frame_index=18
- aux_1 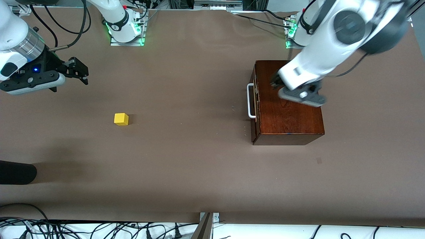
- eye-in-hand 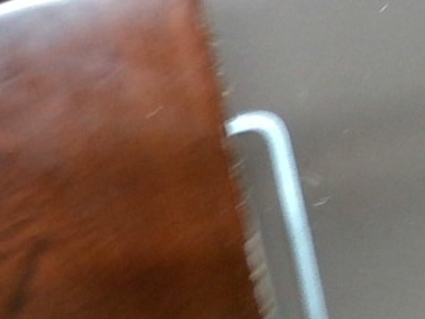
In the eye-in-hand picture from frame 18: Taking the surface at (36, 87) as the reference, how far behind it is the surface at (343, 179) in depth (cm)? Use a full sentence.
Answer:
The depth gap between the surface at (36, 87) and the farther surface at (343, 179) is 25.5 cm.
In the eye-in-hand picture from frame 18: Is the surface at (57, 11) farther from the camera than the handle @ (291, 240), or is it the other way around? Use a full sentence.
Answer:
Seen from the camera, of the surface at (57, 11) and the handle @ (291, 240) the further one is the handle @ (291, 240).
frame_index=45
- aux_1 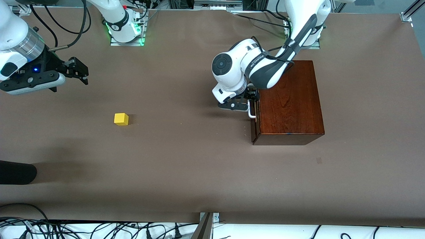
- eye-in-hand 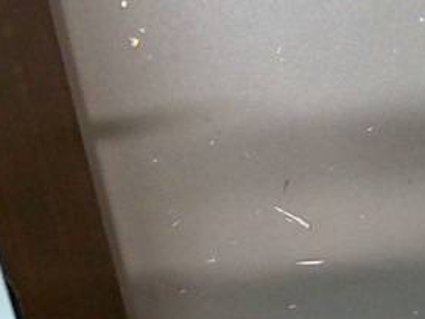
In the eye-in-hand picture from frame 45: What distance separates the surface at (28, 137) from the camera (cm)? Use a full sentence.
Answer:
The camera sees the surface at (28, 137) at a depth of 22.3 cm.
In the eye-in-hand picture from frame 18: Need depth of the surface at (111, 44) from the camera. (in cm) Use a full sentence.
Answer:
From the lens, the surface at (111, 44) is about 27.6 cm away.
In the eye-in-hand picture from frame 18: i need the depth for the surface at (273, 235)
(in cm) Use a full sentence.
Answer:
Looking through the camera, the surface at (273, 235) is about 52.8 cm away.
